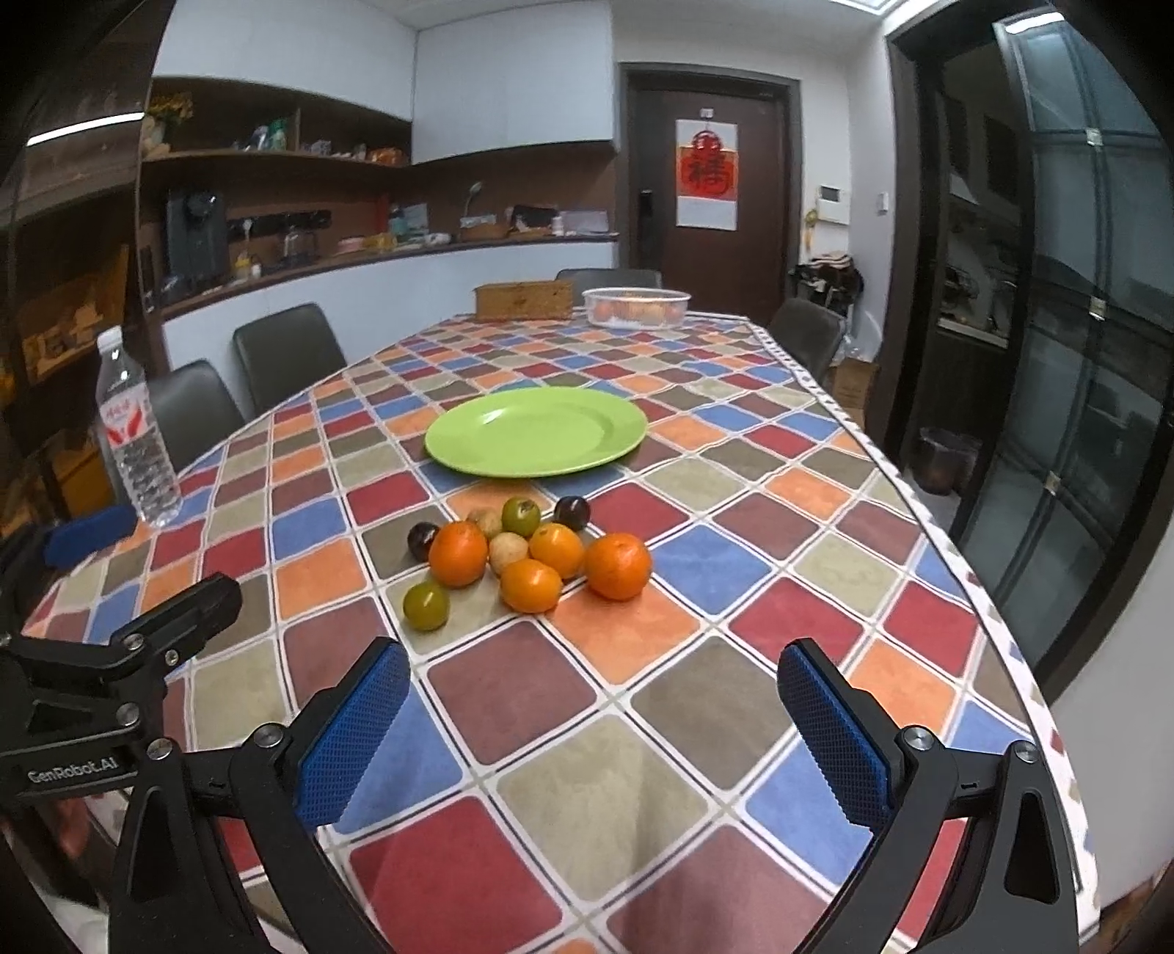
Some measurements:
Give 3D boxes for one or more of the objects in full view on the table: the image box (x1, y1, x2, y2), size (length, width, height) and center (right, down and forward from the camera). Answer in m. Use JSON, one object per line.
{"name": "green round fruit", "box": [402, 580, 450, 632], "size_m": [0.024, 0.018, 0.023], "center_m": [-0.089, 0.075, 0.234]}

